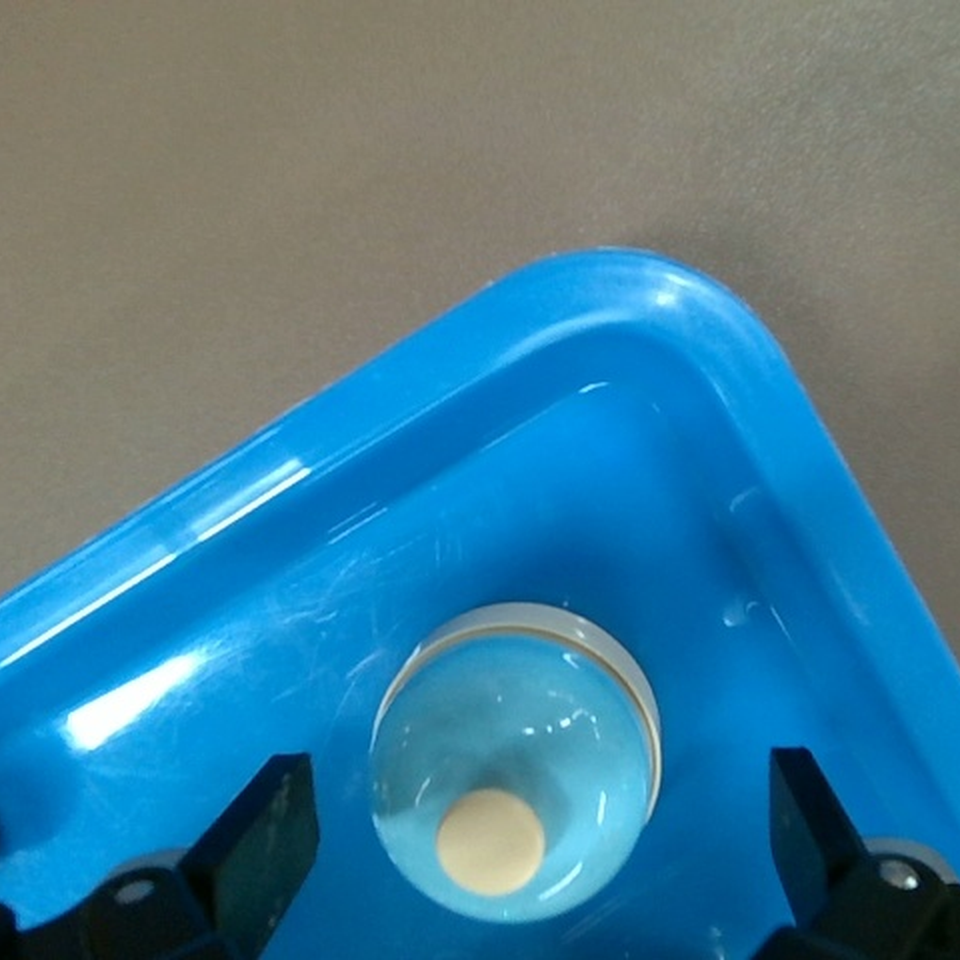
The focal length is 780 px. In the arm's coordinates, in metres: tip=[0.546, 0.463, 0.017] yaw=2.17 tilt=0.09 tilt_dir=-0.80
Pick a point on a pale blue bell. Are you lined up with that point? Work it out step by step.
Pale blue bell: at (519, 757)
Going straight down, the gripper lands at: (541, 764)
Gap right in the image ≈ -0.002 m
Gap up in the image ≈ 0.011 m
Image right, in the arm's axes = (cos(yaw), sin(yaw)) = (cos(2.17), sin(2.17)) = (-0.564, 0.826)
Image up, in the arm's axes = (-sin(yaw), cos(yaw)) = (-0.826, -0.564)
Move = gap right · image right + gap up · image up = -0.002 · (-0.564, 0.826) + 0.011 · (-0.826, -0.564) = (-0.008, -0.008) m
Target = tip + move = (0.546, 0.463) + (-0.008, -0.008) = (0.538, 0.455) m
Length of the move = √((-0.008)² + (-0.008)²) = 0.011 m
Lined up (within 0.02 m)? 0.011 < 0.02, so yes
